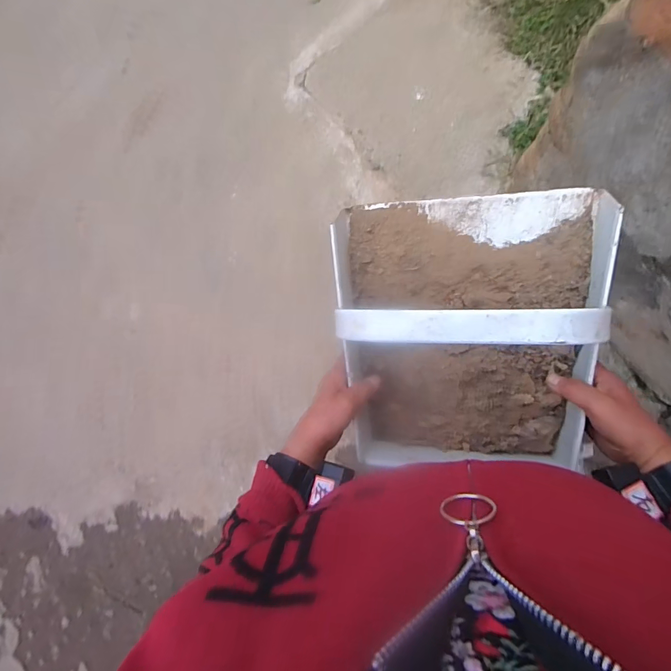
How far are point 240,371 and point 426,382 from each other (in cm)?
106.3

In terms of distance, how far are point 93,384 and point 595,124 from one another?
1.72m

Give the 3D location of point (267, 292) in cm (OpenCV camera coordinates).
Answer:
(-24.4, -15.7, 141.2)

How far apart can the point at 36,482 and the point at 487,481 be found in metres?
1.95

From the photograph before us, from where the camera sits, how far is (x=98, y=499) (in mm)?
1498

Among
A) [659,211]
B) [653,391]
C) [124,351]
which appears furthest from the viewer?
[124,351]

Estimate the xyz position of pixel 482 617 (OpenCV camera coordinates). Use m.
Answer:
(0.061, 0.116, 0.161)

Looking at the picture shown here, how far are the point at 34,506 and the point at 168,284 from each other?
1.05 meters

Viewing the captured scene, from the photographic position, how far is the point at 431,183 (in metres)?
1.33

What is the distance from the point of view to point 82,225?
1.53m

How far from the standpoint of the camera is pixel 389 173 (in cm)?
133.7

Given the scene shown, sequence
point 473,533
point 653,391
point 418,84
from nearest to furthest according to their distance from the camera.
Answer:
point 473,533 → point 653,391 → point 418,84

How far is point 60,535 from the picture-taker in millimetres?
1548

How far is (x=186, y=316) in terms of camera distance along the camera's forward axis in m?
1.48

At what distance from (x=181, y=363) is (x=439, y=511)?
4.619 ft

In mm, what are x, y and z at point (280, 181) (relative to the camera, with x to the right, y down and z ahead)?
(-202, -561, 1426)

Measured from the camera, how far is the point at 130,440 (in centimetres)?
147.7

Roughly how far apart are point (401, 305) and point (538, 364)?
16.5 centimetres

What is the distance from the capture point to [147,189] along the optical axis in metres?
1.49

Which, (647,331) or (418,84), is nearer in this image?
(647,331)

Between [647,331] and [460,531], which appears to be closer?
[460,531]

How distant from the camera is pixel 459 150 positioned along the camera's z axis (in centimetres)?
131.8

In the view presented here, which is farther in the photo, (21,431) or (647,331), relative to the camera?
(21,431)
